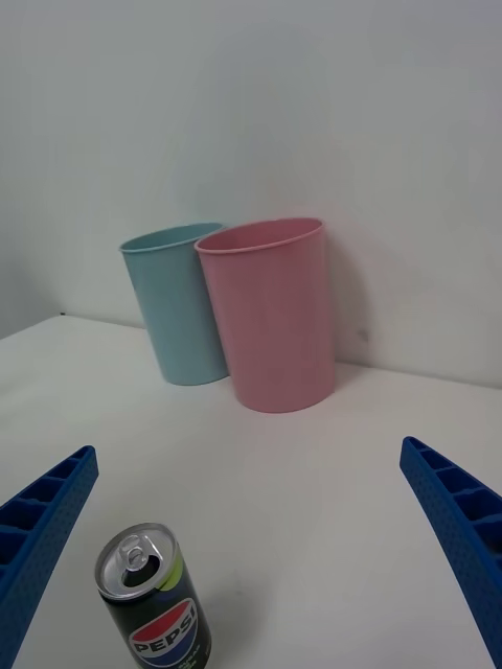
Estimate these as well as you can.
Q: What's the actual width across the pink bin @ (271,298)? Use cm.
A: Roughly 14.4 centimetres.
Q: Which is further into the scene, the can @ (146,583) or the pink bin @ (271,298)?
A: The more distant is the pink bin.
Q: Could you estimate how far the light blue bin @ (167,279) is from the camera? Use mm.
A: 568 millimetres from the camera.
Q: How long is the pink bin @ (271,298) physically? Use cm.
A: Maybe 26.6 centimetres.
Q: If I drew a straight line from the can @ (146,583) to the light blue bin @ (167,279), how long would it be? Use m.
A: Looks like 0.403 metres.
